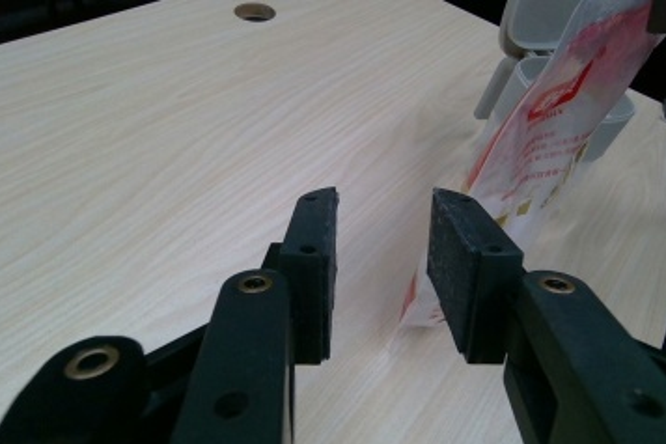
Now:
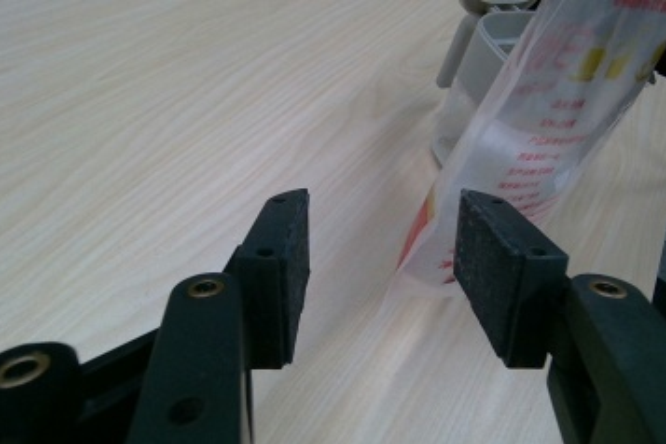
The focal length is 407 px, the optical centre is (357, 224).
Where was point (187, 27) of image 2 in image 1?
[253, 53]
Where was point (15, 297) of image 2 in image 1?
[112, 275]
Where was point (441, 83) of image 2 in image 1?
[478, 115]
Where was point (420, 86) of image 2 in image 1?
[459, 116]
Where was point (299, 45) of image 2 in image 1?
[350, 74]
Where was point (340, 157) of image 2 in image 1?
[384, 176]
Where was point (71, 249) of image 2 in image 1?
[156, 239]
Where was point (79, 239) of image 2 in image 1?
[162, 231]
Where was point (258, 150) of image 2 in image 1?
[313, 165]
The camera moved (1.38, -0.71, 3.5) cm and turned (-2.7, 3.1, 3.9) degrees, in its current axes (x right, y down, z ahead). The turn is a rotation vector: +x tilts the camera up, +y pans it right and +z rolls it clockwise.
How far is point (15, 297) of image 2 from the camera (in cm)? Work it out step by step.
In image 1: (112, 275)
Lens distortion: small
Without the rotation = (112, 275) rotated by (2.7, -3.1, -3.9) degrees = (86, 275)
Parallax in x = 86 - 15 = 71 px
Pixels from centre = 86 - 357 = -271 px
Depth = (focal length * move right - pixels from centre * move ahead) / parallax = (407 * 1.38 - (-271) * 3.5) / 71 = (561.66 - (-948.5)) / 71 = 1510.16 / 71 = 21.3 cm
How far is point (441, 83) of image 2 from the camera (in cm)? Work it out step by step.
In image 1: (478, 115)
Lens distortion: small
Without the rotation = (478, 115) rotated by (2.7, -3.1, -3.9) degrees = (448, 89)
Parallax in x = 448 - 441 = 7 px, too small to triangulate
Estimated depth: about 33.1 cm
